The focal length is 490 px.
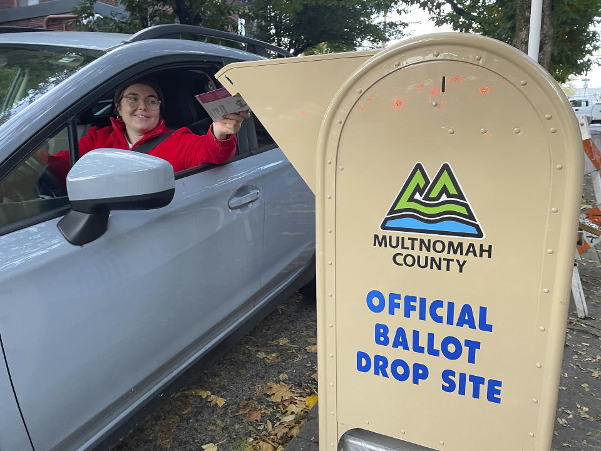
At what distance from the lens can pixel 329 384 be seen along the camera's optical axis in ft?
5.64

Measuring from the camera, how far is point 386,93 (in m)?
1.38

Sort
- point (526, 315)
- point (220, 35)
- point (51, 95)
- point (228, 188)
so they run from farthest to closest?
1. point (220, 35)
2. point (228, 188)
3. point (51, 95)
4. point (526, 315)

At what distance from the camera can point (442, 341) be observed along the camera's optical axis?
4.84 ft

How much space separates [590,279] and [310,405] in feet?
10.2

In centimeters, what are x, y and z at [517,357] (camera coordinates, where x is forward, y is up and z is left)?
(139, -37, -61)

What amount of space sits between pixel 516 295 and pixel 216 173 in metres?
1.49

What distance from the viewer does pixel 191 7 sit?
9.04 m

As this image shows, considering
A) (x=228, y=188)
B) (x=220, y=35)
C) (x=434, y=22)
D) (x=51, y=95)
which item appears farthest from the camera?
(x=434, y=22)

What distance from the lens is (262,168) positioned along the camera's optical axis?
2682 millimetres

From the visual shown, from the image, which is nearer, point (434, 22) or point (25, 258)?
point (25, 258)

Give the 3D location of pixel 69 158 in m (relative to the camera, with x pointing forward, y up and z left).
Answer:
(1.86, 0.25, 0.87)

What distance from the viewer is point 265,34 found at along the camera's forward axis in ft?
42.7

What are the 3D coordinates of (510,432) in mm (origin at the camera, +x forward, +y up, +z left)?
(1462, -614, -624)

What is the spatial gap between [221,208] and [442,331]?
3.98ft

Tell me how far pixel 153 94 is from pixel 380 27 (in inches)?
527

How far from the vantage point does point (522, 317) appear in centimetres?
136

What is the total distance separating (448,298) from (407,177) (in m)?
0.37

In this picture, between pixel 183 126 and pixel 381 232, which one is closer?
pixel 381 232

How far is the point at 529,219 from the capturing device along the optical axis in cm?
129

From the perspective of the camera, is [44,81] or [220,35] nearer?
[44,81]

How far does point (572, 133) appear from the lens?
1.21 m

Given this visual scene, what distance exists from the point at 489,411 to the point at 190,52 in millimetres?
1993
